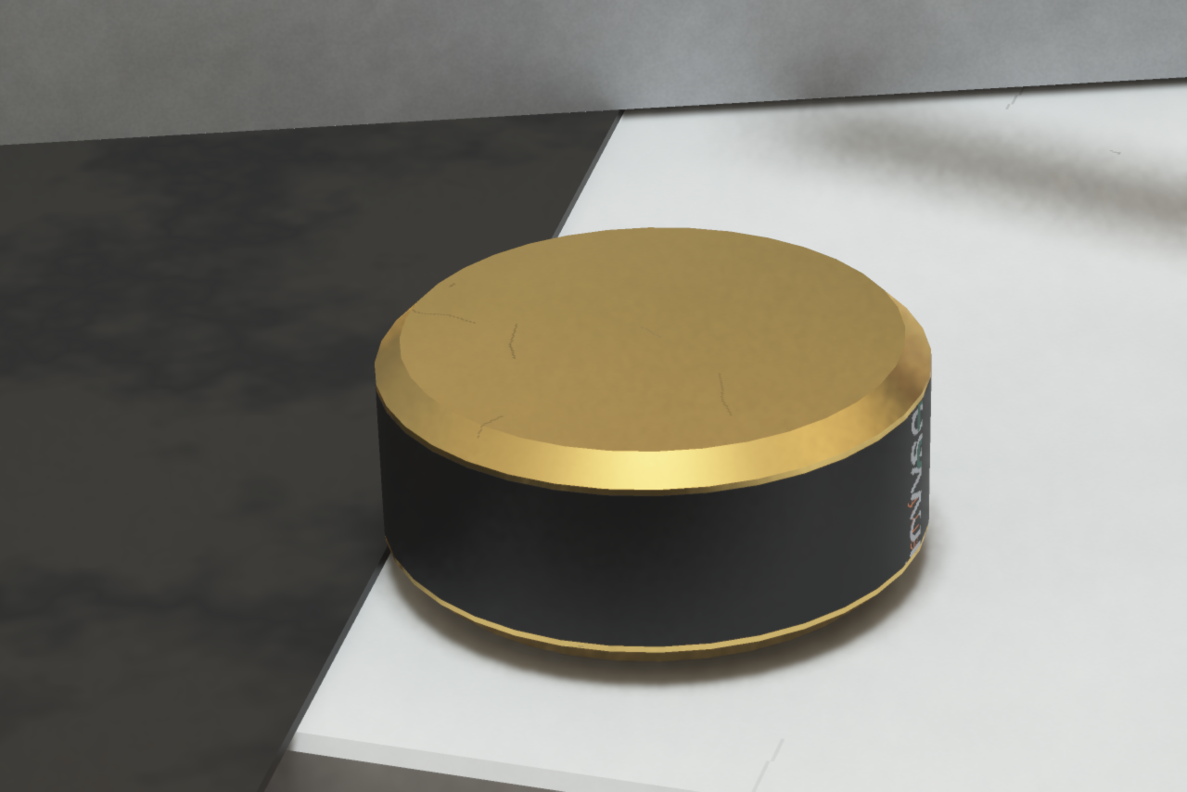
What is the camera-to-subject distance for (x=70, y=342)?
0.625 m

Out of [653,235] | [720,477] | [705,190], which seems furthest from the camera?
[705,190]

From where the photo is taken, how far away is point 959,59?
713 millimetres

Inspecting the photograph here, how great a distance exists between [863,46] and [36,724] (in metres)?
0.265

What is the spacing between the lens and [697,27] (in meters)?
0.706

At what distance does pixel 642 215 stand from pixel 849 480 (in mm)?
162

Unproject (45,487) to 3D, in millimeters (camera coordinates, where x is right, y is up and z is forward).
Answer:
(-89, -15, 578)

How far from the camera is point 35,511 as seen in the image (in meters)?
0.571

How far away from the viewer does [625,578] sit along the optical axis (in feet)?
1.687

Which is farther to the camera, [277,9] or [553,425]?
[277,9]

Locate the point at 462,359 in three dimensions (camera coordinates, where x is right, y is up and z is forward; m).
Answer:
(-0.020, 0.006, 0.537)

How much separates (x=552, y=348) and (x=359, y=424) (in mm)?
65

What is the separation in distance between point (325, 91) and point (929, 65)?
0.395ft

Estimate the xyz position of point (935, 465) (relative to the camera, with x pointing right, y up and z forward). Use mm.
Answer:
(56, -11, 581)

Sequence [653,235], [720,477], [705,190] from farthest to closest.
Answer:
[705,190] → [653,235] → [720,477]

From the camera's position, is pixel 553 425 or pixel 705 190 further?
pixel 705 190

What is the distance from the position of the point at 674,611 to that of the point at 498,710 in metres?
0.029

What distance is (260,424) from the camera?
23.45 inches

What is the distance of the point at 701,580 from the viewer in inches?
20.25

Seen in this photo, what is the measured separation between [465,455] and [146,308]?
0.448 ft

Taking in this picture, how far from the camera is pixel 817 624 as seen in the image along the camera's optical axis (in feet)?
1.727

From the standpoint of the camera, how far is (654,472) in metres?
0.508
